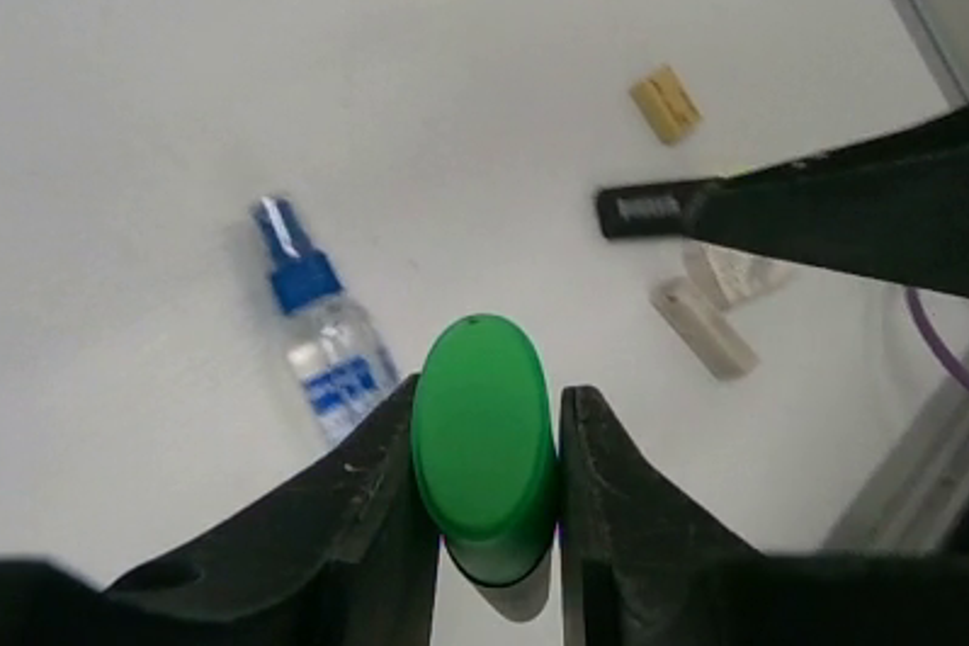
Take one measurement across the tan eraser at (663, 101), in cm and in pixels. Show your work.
Actual size ≈ 3.3 cm
Edges: (647, 75), (685, 135)
Size in the image = sqrt((685 - 647)^2 + (135 - 75)^2) = 71 px
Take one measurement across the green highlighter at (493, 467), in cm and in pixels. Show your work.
Actual size ≈ 1.5 cm
Edges: (416, 475), (554, 462)
Size in the image = sqrt((554 - 416)^2 + (475 - 462)^2) = 139 px
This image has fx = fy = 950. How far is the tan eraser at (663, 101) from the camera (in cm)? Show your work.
Depth = focal length * actual size / size in the image = 950 * 3.3 / 71 = 44.2 cm
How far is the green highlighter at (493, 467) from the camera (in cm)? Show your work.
Depth = focal length * actual size / size in the image = 950 * 1.5 / 139 = 10.3 cm
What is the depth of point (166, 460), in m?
0.305
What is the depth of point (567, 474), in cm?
12.0
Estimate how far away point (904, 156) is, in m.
0.158
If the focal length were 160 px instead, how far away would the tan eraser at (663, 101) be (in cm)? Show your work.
Depth = focal length * actual size / size in the image = 160 * 3.3 / 71 = 7.4 cm
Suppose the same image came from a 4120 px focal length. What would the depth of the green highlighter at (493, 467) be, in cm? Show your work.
Depth = focal length * actual size / size in the image = 4120 * 1.5 / 139 = 44.5 cm
